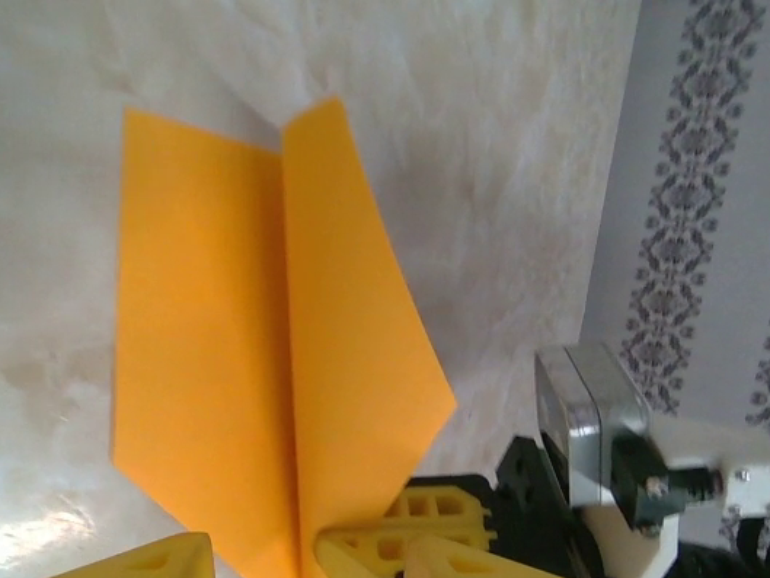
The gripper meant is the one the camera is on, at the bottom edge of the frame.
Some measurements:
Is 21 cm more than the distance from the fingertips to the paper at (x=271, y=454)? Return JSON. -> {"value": true}
